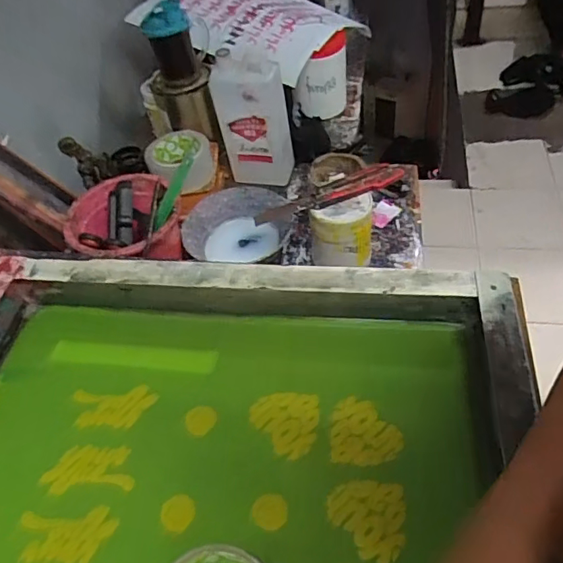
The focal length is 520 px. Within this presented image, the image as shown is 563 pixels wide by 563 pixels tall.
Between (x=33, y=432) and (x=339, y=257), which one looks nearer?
(x=33, y=432)

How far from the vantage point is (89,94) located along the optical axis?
3.322 feet

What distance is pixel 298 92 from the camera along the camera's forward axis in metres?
0.895

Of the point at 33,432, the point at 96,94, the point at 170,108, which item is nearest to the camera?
the point at 33,432

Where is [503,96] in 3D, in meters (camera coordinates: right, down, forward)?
(0.906, -0.755, 2.114)

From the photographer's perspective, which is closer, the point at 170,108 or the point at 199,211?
the point at 199,211

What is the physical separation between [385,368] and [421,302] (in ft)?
0.223

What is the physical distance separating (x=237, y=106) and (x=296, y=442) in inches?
20.25

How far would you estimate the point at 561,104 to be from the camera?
208.5cm

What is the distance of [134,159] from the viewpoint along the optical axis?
2.831 feet

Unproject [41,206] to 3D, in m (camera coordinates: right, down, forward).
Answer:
(-0.334, -0.105, 0.720)

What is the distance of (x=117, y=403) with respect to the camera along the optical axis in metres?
0.464

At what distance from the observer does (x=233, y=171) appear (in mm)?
874

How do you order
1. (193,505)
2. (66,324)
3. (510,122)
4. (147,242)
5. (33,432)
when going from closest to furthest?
(193,505)
(33,432)
(66,324)
(147,242)
(510,122)

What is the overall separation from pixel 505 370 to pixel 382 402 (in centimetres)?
10.5

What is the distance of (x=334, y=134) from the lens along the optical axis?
949 mm

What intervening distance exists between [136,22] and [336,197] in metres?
0.667

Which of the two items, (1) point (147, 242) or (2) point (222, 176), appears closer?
(1) point (147, 242)

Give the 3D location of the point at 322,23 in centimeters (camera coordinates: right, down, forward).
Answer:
(7.0, -44.9, 90.0)

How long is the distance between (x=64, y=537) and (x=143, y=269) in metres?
0.239

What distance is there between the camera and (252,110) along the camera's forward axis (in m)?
0.763

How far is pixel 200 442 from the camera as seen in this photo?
1.424ft

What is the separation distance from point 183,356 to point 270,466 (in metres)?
0.136
